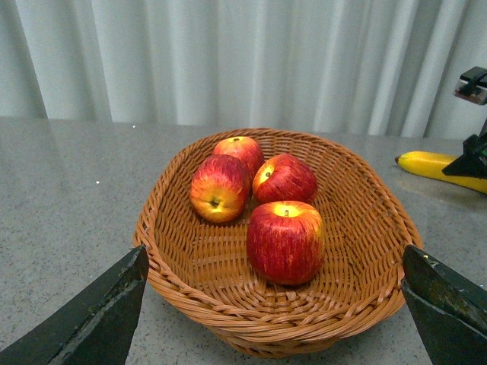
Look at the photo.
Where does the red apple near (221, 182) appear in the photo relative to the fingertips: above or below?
above

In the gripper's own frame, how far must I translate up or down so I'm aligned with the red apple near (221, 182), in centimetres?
down: 8.1

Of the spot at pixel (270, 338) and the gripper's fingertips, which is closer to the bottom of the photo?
the spot at pixel (270, 338)

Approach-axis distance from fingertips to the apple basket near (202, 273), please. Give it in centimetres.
12.0

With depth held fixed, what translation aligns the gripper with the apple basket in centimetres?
left: 4.5, down: 13.4

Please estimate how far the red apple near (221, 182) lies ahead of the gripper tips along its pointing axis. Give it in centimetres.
19.1

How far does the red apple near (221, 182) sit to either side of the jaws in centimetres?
left: 3.1

